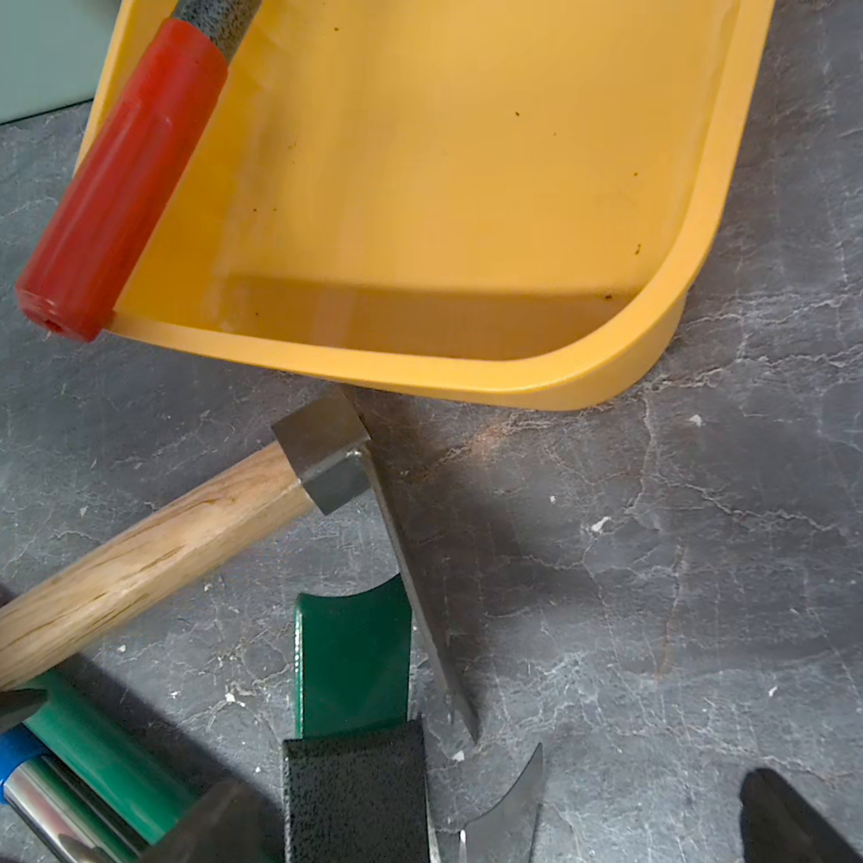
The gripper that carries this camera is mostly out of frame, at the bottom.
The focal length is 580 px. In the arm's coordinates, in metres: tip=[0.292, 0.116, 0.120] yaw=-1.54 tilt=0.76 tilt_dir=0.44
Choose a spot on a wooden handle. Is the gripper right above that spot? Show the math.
Wooden handle: pixel (250, 500)
Going straight down, the gripper lands at: (609, 734)
Error right in the picture: about -0.113 m
Error up in the picture: about 0.073 m
Picture right, in the arm's axes = (cos(yaw), sin(yaw)) = (cos(-1.54), sin(-1.54)) = (0.031, -1.000)
Picture up, in the arm's axes = (-sin(yaw), cos(yaw)) = (1.000, 0.031)
Move = error right * picture right + error up * picture up = -0.113 * (0.031, -1.000) + 0.073 * (1.000, 0.031) = (0.069, 0.115) m
New position = tip + move = (0.292, 0.116) + (0.069, 0.115) = (0.361, 0.231) m
Length of the move = sqrt(0.069^2 + 0.115^2) = 0.134 m
Lined up (within 0.02 m)? 0.134 >= 0.02, so no
